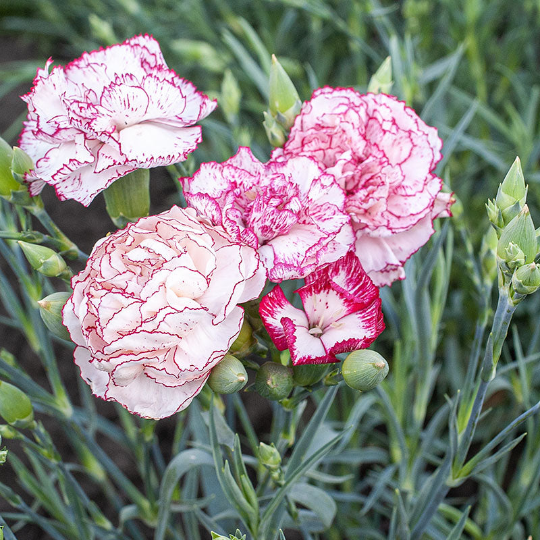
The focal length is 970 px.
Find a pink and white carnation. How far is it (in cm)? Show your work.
Position in the image: (160, 310)
Edges: (101, 397), (214, 227)
Apparent size = √((214 − 101)² + (397 − 227)²) = 204 px
Actual size ≈ 5.8 cm
Depth = focal length × actual size ÷ apparent size = 970 × 5.8 ÷ 204 = 27.6 cm
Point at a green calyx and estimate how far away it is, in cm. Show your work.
Position in the image: (364, 369)
Edges: (343, 374), (387, 364)
Apparent size = √((387 − 343)² + (374 − 364)²) = 45 px
Actual size ≈ 1.4 cm
Depth = focal length × actual size ÷ apparent size = 970 × 1.4 ÷ 45 = 30.2 cm
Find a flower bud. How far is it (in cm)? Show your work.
Position in the image: (282, 96)
Edges: (274, 55), (289, 128)
Apparent size = √((289 − 274)² + (128 − 55)²) = 75 px
Actual size ≈ 2.6 cm
Depth = focal length × actual size ÷ apparent size = 970 × 2.6 ÷ 75 = 33.6 cm
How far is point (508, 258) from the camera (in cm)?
28.0
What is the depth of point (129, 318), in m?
0.266
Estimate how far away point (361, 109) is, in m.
0.320
